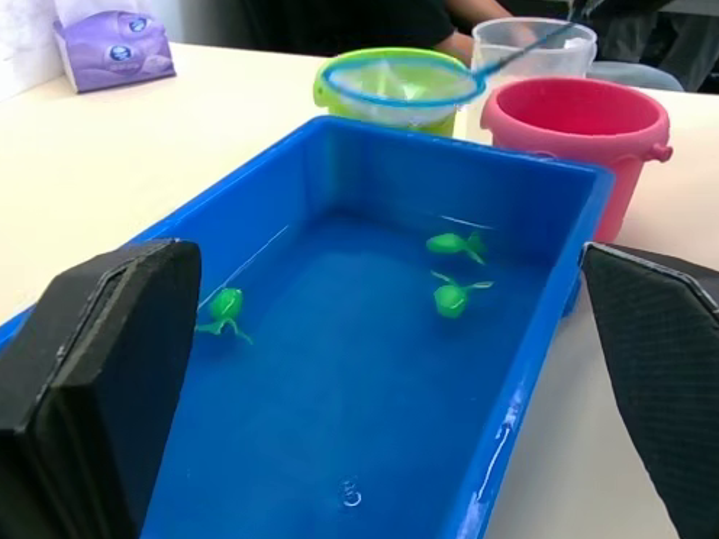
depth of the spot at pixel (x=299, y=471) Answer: It's roughly 245mm from the lens.
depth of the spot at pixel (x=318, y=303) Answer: It's roughly 334mm from the lens.
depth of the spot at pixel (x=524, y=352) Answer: It's roughly 214mm from the lens.
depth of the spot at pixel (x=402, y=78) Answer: It's roughly 460mm from the lens.
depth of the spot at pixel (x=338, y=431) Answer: It's roughly 260mm from the lens.
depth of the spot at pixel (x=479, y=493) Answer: It's roughly 168mm from the lens.
